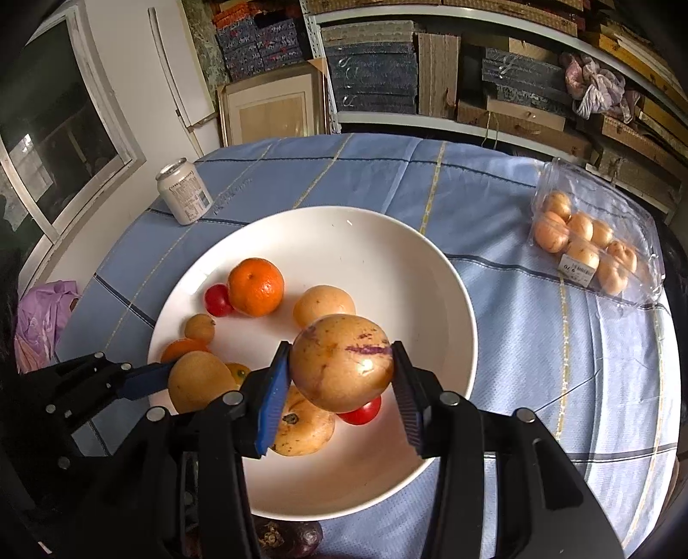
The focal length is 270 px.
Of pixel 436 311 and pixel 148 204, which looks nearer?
pixel 436 311

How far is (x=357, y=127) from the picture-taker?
44.44 inches

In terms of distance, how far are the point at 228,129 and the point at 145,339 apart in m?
1.363

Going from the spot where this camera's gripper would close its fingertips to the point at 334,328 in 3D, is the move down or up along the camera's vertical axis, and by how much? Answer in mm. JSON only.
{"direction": "up", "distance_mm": 19}

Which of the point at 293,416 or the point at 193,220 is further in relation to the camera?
the point at 193,220

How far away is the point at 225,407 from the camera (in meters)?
0.072

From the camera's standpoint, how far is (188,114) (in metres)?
1.018

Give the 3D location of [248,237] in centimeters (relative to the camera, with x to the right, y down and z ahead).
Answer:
(-9.2, -4.6, 25.1)

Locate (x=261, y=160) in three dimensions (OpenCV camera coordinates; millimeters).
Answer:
(-142, -221, 424)

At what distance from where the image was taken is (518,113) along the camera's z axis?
2.265 ft

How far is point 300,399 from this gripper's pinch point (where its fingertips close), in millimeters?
37

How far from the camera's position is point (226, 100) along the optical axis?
3.506ft

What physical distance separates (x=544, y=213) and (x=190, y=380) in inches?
13.07

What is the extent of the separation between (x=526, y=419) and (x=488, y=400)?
0.346 feet

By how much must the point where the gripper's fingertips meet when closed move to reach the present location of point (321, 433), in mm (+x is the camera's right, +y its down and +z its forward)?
(-11, 46, -1)

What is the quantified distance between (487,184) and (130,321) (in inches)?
19.21

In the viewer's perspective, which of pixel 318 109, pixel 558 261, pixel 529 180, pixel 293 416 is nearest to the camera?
pixel 293 416

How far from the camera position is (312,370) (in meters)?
0.096

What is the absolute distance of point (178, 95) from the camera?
2.979 feet

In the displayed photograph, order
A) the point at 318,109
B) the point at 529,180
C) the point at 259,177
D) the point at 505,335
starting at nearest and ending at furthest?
the point at 505,335 → the point at 529,180 → the point at 259,177 → the point at 318,109

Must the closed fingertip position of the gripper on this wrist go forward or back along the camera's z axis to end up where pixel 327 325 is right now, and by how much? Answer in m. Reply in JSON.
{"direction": "back", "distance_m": 0.024}

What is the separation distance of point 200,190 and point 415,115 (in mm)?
1020

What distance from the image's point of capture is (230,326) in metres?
0.217

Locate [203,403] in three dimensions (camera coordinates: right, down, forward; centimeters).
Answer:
(-7.3, 6.4, 11.6)

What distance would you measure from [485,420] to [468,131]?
1.144 meters

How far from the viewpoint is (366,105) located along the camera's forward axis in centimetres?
101.0
